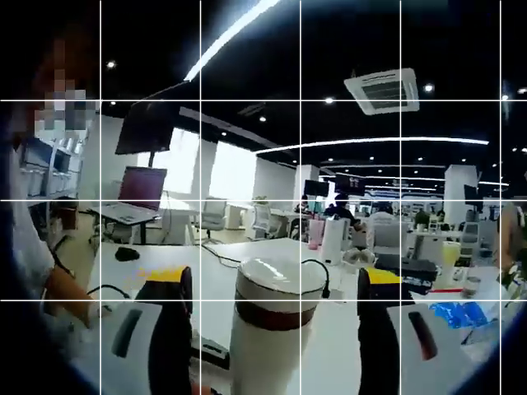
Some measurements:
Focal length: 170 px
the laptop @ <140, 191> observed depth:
73 cm.
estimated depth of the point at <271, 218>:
353 cm.
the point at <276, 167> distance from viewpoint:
616 cm.
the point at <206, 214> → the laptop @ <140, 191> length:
234 cm.
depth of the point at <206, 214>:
298 cm.
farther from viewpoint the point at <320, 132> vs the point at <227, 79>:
The point at <320, 132>.
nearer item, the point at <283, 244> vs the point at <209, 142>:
The point at <283, 244>.
